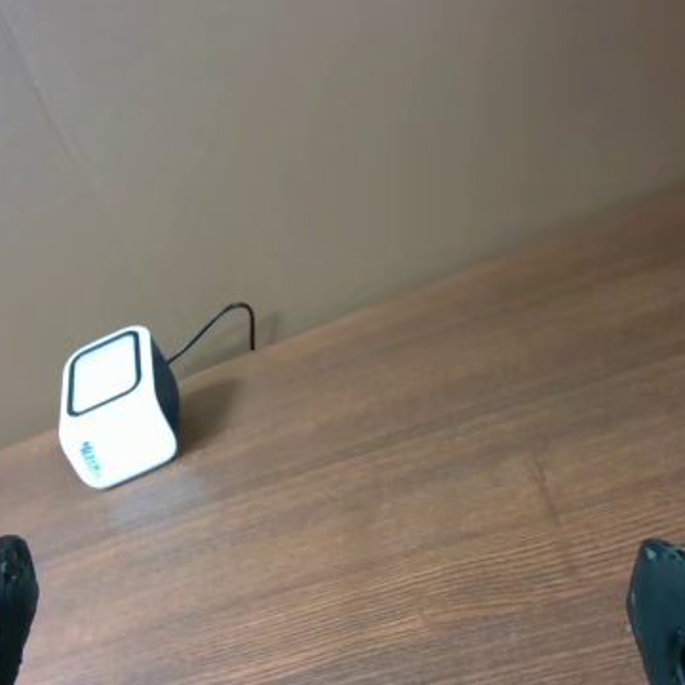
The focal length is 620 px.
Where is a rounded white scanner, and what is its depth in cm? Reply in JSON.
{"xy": [120, 387], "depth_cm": 52.0}
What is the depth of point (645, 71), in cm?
55.3
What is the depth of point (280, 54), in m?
0.54
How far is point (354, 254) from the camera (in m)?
0.62
